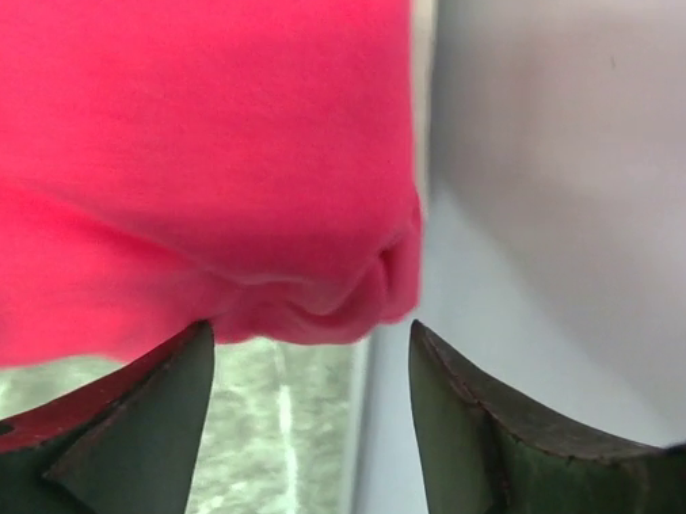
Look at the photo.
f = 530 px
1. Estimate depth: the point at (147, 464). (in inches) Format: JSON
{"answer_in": 3.7}
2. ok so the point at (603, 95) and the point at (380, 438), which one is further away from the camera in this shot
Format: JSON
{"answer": "point at (380, 438)"}
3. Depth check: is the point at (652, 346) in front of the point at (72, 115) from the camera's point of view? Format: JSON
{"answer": false}
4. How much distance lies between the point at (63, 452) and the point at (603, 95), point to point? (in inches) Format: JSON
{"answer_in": 7.2}
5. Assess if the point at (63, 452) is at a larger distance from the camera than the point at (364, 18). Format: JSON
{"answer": false}
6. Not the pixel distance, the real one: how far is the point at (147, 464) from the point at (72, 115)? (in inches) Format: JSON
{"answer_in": 3.5}
